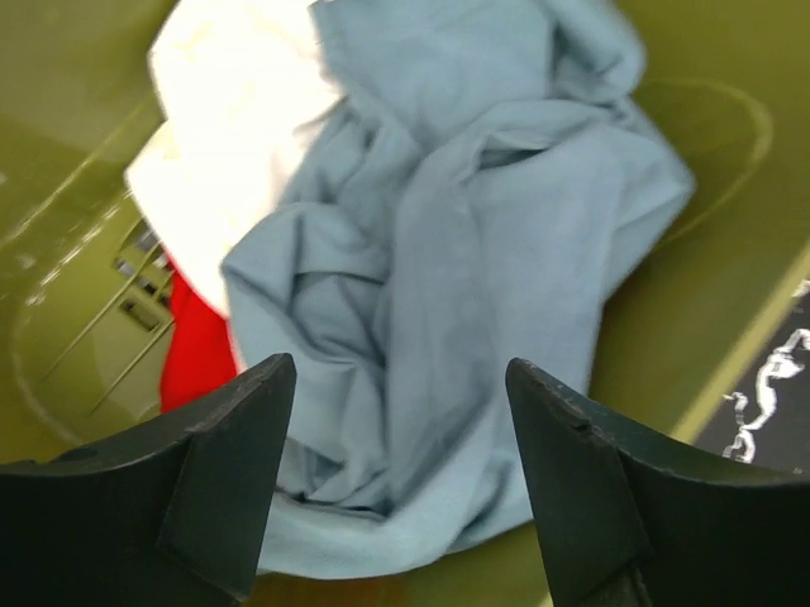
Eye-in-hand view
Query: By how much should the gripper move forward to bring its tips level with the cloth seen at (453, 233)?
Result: 6.4 cm
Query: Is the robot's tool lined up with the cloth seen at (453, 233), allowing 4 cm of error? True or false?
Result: true
